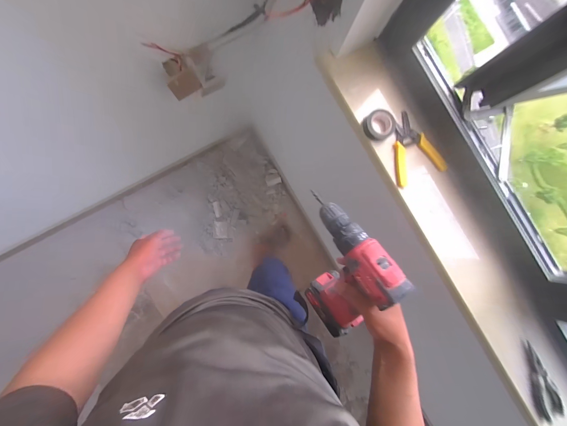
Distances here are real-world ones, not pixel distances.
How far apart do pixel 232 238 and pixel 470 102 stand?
112.1cm

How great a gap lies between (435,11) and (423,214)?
1.398 ft

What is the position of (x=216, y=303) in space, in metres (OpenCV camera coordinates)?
(-0.124, 0.168, 0.449)

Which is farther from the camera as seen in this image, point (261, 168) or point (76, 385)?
point (261, 168)

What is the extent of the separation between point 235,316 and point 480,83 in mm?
597

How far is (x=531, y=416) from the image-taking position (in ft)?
1.61

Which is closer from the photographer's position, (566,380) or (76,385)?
(76,385)

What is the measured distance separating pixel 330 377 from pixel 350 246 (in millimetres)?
296

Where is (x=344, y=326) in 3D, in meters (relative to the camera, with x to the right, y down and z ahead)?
(0.113, 0.208, 0.445)

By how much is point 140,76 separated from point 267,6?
65.2cm

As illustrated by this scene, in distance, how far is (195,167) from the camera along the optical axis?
4.261ft

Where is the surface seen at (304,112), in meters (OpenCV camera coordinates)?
(0.105, -0.502, 1.209)

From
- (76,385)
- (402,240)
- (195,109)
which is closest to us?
(76,385)

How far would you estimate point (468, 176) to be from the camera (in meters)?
0.47

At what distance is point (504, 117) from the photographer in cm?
49.6

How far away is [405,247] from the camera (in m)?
0.57

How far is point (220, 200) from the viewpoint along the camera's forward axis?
131.9 centimetres

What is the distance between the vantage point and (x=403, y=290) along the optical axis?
30.5cm

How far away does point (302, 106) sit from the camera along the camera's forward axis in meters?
1.21

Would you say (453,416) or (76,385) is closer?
(76,385)

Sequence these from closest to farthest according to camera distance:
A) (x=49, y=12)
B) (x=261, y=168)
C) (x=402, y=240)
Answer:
(x=402, y=240), (x=49, y=12), (x=261, y=168)

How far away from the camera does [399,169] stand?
0.50 m

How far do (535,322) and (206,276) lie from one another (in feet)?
4.03
